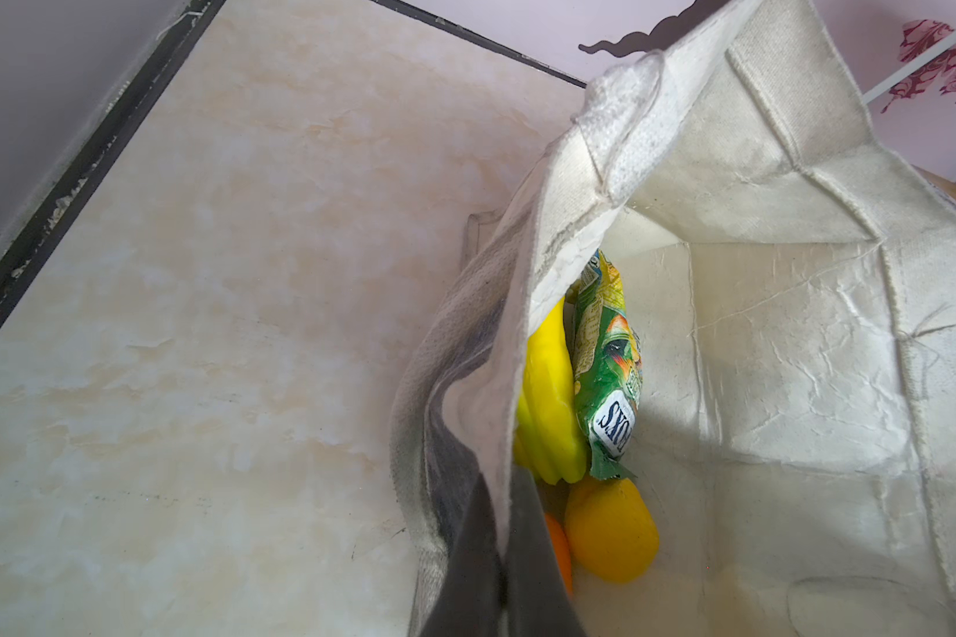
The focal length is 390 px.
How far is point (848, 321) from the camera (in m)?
0.244
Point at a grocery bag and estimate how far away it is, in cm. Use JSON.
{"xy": [807, 457], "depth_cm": 27.0}
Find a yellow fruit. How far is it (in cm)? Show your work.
Position in the image: (610, 525)
Opposite edges: (565, 526), (658, 534)
Apparent span = sqrt((658 - 565)^2 + (534 - 526)^2) = 93 px
True span ≈ 6.1 cm
Depth = focal length * true span / apparent span = 390 * 6.1 / 93 = 25.6 cm
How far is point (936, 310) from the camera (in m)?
0.207
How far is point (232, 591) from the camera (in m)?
0.250
